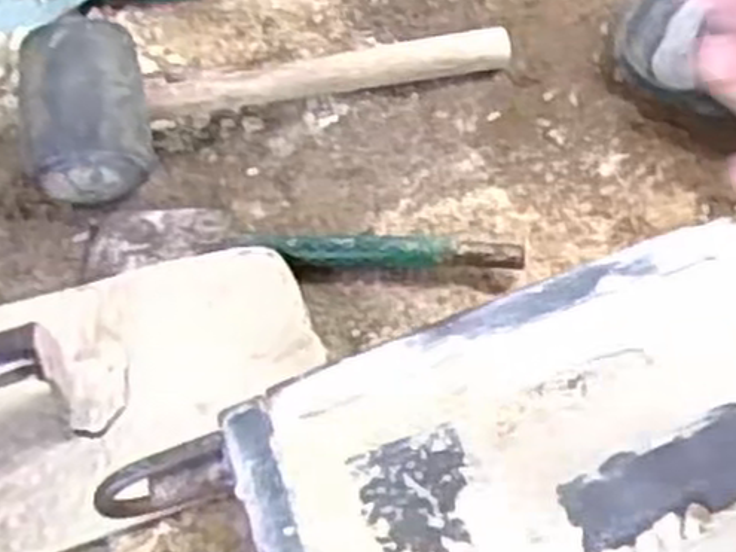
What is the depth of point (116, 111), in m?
0.648
